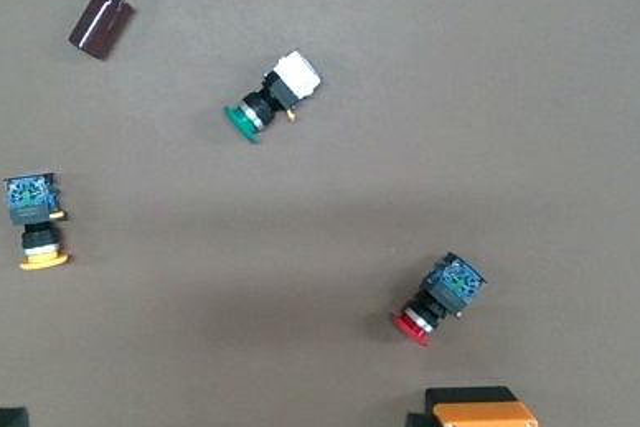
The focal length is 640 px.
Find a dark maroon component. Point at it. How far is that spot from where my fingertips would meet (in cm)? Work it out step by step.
Where the fingertips would meet: pixel (222, 426), depth ~ 16.4 cm
Dark maroon component: pixel (101, 25), depth ~ 50.6 cm
Ahead = object depth - fingertip depth = 50.6 - 16.4 = 34.2 cm
Right of the fingertips ~ -11.9 cm
Down from the fingertips ~ -19.3 cm
Distance = sqrt(ahead**2 + right**2 + down**2) = sqrt(34.2**2 + (-11.9)**2 + (-19.3)**2) = 41.0 cm
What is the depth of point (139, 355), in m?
0.572
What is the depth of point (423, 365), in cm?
57.1
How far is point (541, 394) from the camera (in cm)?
57.5
